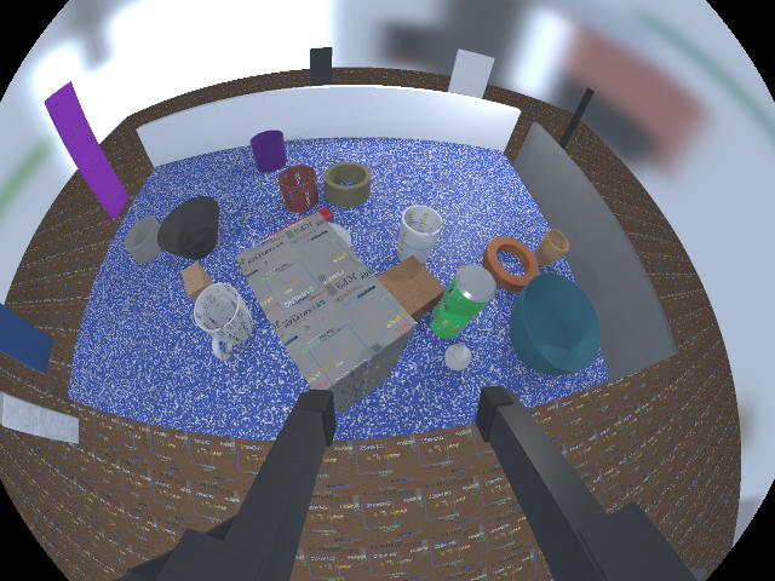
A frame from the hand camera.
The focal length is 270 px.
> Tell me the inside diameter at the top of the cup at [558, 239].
Roughly 2 in
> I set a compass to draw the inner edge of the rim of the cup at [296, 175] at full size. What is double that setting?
Roughly 3 in
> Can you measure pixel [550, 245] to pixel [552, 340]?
Roughly 7 in
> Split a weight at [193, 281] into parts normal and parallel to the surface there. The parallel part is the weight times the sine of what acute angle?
Roughly 0 deg
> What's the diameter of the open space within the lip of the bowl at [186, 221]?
Roughly 5 in
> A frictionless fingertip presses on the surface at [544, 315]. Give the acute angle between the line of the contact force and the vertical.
Roughly 0 deg
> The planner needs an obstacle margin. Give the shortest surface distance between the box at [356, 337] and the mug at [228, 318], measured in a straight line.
Roughly 2 in
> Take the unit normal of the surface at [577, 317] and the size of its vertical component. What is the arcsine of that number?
Roughly 15 deg
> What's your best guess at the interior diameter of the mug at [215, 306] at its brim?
Roughly 3 in
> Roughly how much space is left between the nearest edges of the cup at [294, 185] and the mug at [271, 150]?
Roughly 4 in
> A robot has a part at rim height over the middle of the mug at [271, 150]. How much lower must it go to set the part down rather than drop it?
Roughly 3 in
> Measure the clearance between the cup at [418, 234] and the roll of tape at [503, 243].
Roughly 4 in
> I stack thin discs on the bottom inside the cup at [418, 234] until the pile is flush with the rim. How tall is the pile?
Roughly 3 in
